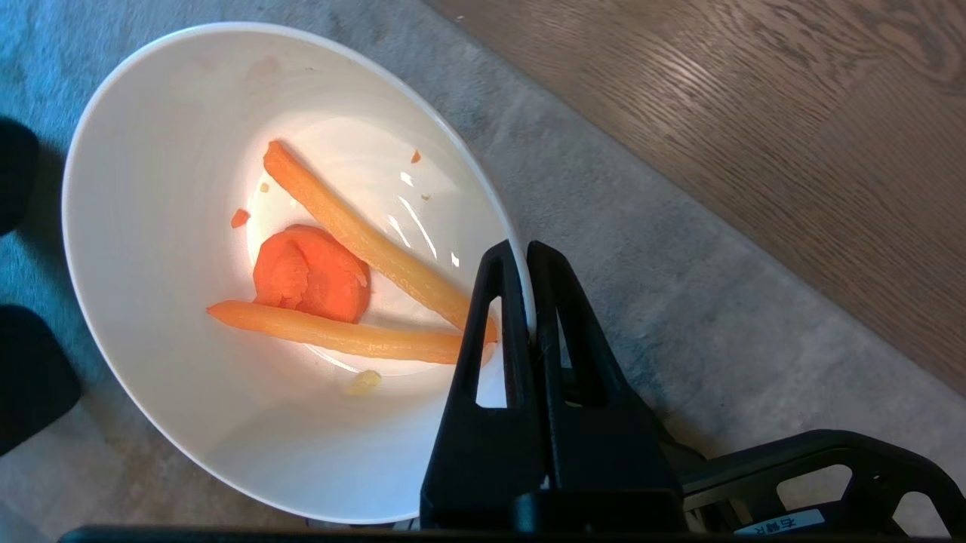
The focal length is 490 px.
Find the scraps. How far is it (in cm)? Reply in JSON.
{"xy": [309, 276], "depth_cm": 15.0}
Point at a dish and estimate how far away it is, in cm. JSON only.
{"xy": [174, 189], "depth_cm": 13.7}
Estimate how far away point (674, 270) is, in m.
0.719
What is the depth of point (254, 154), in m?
0.145
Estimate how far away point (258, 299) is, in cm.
15.6
